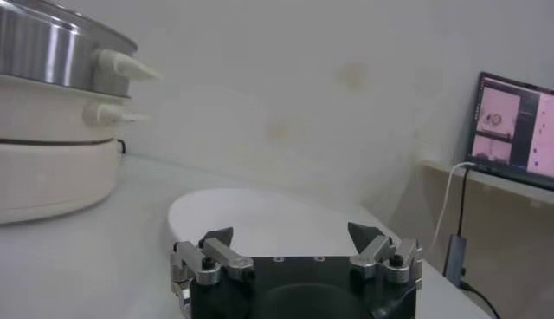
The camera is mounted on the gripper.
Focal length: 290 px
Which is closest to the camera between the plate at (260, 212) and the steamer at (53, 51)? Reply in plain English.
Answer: It's the steamer.
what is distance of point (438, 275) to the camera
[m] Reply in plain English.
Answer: The depth is 0.425 m.
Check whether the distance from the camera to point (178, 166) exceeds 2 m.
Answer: No.
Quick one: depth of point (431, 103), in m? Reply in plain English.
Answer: Maybe 0.759 m.
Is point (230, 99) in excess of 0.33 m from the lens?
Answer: Yes.
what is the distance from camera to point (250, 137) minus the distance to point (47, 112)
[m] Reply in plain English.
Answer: By about 0.436 m.
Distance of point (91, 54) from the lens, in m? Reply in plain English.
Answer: 0.307 m.
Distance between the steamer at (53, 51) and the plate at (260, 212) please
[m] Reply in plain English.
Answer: approx 0.341 m
